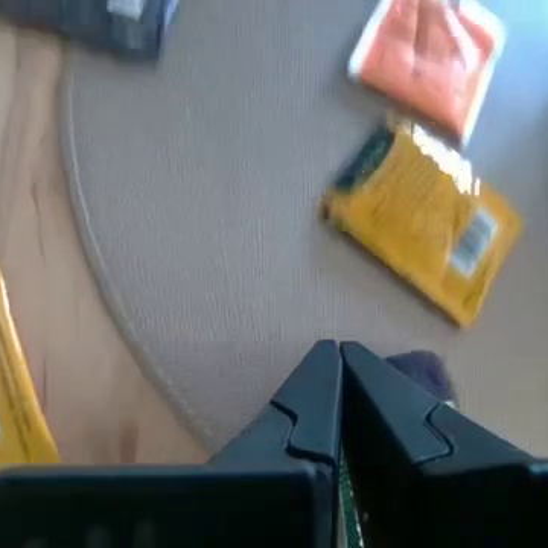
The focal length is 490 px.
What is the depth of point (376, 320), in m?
0.177
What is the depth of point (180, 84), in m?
0.188
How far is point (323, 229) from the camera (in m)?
0.184
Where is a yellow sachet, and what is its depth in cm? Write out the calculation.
Position in the image: (408, 203)
Opposite edges: (356, 157), (498, 270)
Size in pixels = sqrt((498 - 356)^2 + (270 - 157)^2) = 181 px
Real size: about 7.3 cm
Depth = focal length * real size / size in pixels = 490 * 7.3 / 181 = 19.8 cm
